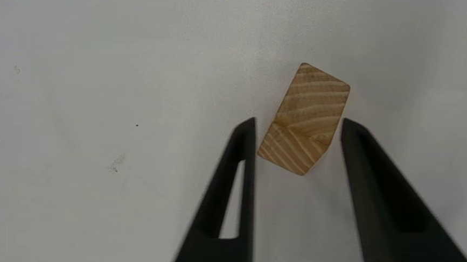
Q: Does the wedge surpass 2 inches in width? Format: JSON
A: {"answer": false}
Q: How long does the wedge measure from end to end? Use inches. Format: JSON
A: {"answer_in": 1.9}
